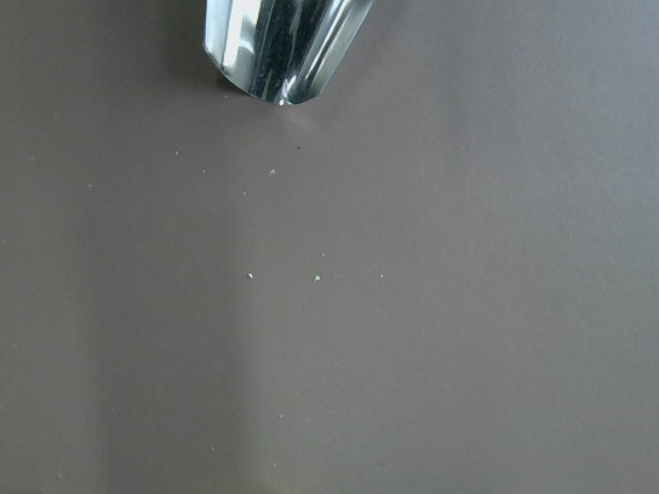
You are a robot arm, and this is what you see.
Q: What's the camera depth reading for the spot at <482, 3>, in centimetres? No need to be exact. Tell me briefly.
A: 31 cm, roughly.
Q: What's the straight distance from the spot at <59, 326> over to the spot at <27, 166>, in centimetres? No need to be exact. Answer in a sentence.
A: It's about 10 cm.
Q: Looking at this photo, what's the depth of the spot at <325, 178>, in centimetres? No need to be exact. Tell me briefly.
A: 33 cm, roughly.
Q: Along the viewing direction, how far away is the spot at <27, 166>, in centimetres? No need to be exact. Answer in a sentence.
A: It's 33 cm away.
